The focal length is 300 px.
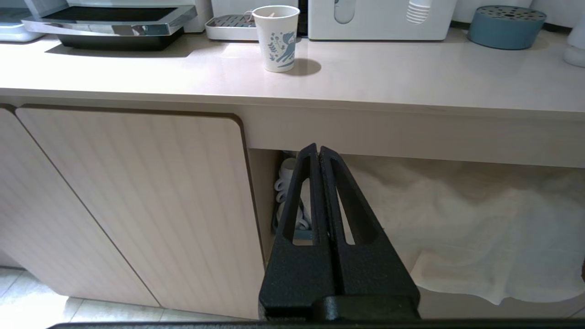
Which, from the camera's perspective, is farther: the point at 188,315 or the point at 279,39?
the point at 188,315

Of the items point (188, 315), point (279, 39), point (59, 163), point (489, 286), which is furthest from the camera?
point (188, 315)

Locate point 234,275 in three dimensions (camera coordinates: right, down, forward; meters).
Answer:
(-0.163, 0.300, 0.828)

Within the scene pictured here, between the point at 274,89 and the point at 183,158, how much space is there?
8.58 inches

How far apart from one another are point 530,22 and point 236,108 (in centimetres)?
55.4

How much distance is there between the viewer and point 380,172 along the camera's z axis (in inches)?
29.95

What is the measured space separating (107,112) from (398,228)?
26.75 inches

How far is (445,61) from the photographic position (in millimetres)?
540

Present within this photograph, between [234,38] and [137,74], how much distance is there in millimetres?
211

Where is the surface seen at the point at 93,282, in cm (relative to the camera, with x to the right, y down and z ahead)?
(-67.8, 39.1, 100.8)

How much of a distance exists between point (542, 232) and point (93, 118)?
0.980 m

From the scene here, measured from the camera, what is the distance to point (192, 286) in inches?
36.13

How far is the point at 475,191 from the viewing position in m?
0.698

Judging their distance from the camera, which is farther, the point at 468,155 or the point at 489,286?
the point at 489,286

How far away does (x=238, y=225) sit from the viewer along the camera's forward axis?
0.667 meters

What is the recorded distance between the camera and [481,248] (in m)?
0.719

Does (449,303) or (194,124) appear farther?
(449,303)

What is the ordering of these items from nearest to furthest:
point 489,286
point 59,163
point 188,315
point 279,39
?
point 279,39
point 59,163
point 489,286
point 188,315

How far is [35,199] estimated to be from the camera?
2.331 ft

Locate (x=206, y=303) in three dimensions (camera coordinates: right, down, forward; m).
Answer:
(-0.288, 0.452, 0.993)

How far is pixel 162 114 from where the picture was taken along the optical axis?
488 millimetres

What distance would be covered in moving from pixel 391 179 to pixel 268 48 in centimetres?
44.5

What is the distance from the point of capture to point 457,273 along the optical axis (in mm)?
745
